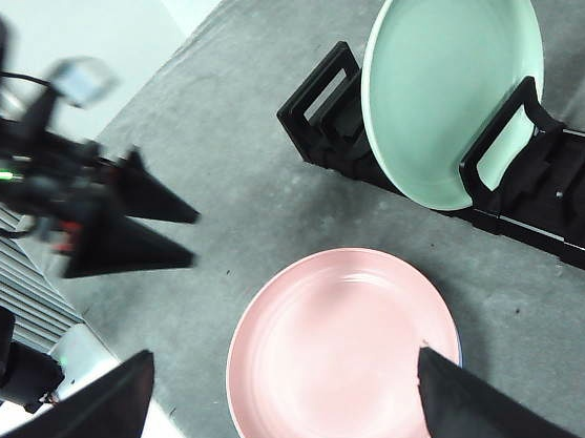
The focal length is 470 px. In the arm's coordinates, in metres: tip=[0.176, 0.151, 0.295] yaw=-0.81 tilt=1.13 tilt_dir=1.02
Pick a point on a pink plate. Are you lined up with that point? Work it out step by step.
Pink plate: pixel (340, 362)
Where the gripper would land if it went straight down: below the picture
Offset right in the picture ≈ -0.081 m
Offset up in the picture ≈ 0.131 m
Picture right, in the arm's axes = (cos(yaw), sin(yaw)) = (cos(-0.81), sin(-0.81)) = (0.689, -0.724)
Picture up, in the arm's axes = (-sin(yaw), cos(yaw)) = (0.724, 0.689)
Move = offset right × picture right + offset up × picture up = -0.081 × (0.689, -0.724) + 0.131 × (0.724, 0.689) = (0.039, 0.149) m
New position = tip + move = (0.176, 0.151) + (0.039, 0.149) = (0.215, 0.300) m
Length of the move = √(0.039² + 0.149²) = 0.154 m
Lined up (within 0.02 m)? 0.154 ≥ 0.02, so no
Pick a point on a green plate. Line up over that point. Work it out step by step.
Green plate: pixel (446, 96)
Where the gripper would land if it went straight down: below the picture
Offset right in the picture ≈ 0.068 m
Offset up in the picture ≈ 0.303 m
Picture right, in the arm's axes = (cos(yaw), sin(yaw)) = (cos(-0.81), sin(-0.81)) = (0.689, -0.724)
Picture up, in the arm's axes = (-sin(yaw), cos(yaw)) = (0.724, 0.689)
Move = offset right × picture right + offset up × picture up = 0.068 × (0.689, -0.724) + 0.303 × (0.724, 0.689) = (0.266, 0.160) m
New position = tip + move = (0.176, 0.151) + (0.266, 0.160) = (0.442, 0.311) m
Length of the move = √(0.266² + 0.160²) = 0.310 m
Lined up before moving (within 0.02 m)? 0.310 ≥ 0.02, so no
